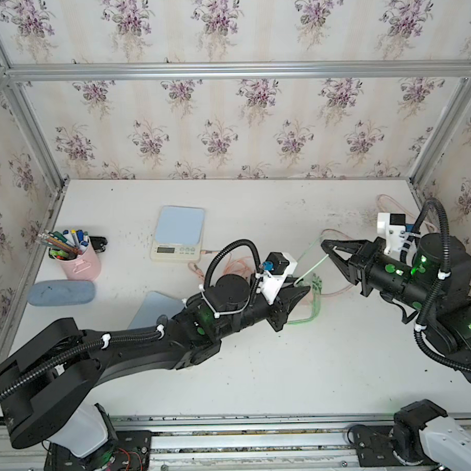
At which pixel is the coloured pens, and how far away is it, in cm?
(66, 244), 94.0 cm
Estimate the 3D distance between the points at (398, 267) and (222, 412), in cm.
47.6
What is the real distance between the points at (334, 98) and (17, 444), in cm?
101.9
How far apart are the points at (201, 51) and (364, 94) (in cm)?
46.5
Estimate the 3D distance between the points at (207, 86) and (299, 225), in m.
0.468
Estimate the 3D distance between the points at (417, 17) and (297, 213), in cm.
57.8
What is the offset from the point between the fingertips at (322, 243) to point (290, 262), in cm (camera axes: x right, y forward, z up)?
-6.2, -3.1, -3.1
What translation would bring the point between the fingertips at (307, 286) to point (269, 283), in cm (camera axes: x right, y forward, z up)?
-8.3, -8.2, 2.0
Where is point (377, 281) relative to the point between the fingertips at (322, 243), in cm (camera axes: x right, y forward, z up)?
6.6, -8.5, -5.3
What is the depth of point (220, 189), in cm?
120.5
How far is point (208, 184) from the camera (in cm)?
123.2
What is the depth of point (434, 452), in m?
0.615
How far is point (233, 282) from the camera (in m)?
0.610
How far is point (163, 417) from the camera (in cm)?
80.6
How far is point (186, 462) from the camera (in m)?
0.733
